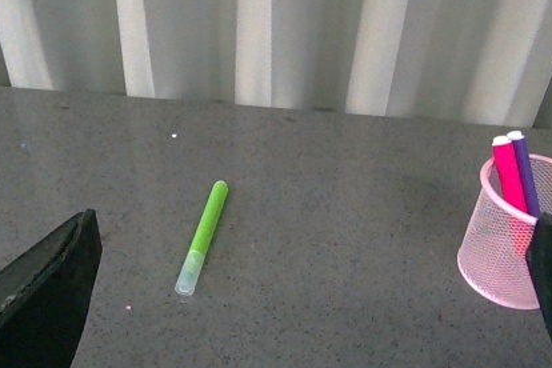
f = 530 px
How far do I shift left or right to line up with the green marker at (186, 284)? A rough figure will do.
left 7 centimetres
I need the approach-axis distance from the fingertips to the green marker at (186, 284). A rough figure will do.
around 23 centimetres
